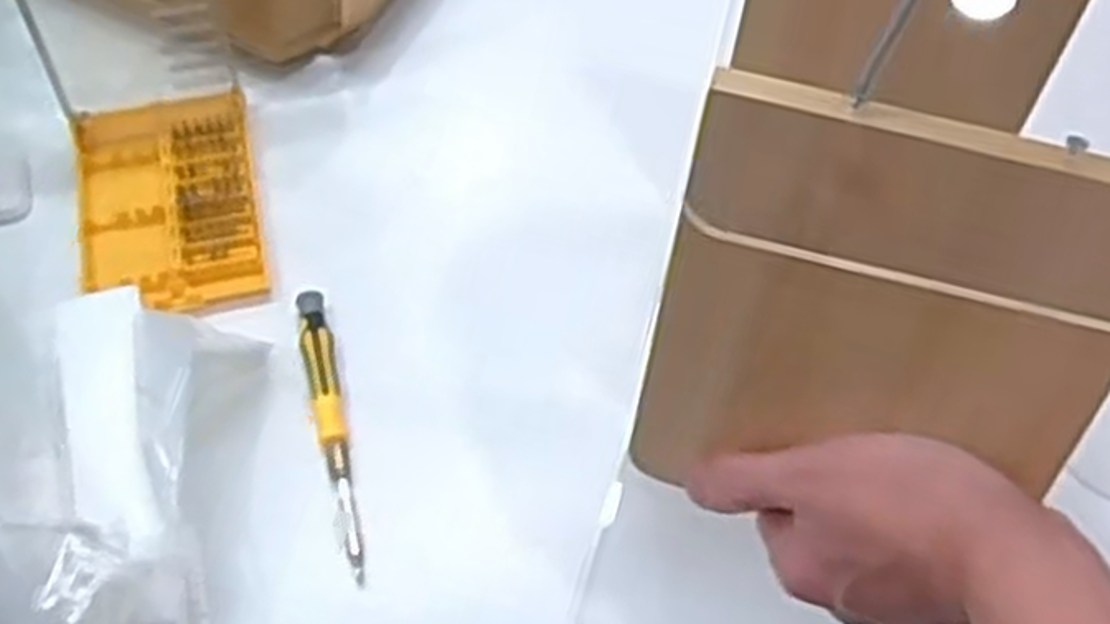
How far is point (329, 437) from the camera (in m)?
0.717
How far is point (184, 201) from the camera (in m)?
0.790
